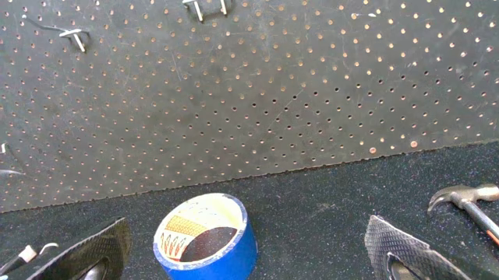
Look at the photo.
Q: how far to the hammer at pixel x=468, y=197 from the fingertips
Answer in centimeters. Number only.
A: 25.9
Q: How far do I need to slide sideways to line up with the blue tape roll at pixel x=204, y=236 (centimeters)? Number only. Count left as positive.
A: 5.3
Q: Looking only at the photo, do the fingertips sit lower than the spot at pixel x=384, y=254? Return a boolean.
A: false
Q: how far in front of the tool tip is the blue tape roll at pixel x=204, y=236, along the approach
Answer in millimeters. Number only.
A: 133
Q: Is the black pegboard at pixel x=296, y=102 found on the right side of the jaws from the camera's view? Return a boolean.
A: true
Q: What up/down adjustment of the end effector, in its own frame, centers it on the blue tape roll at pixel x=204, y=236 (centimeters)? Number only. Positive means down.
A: 16.1
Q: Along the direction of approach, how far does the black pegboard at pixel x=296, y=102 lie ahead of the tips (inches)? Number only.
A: 9.1
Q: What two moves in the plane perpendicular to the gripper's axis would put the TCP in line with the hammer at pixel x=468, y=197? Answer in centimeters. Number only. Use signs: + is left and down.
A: [-21.1, 9.0]
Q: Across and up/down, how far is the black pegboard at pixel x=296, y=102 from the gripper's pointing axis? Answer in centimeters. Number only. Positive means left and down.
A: [-5.5, 3.2]
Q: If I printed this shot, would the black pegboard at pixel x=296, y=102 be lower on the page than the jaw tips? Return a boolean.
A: false
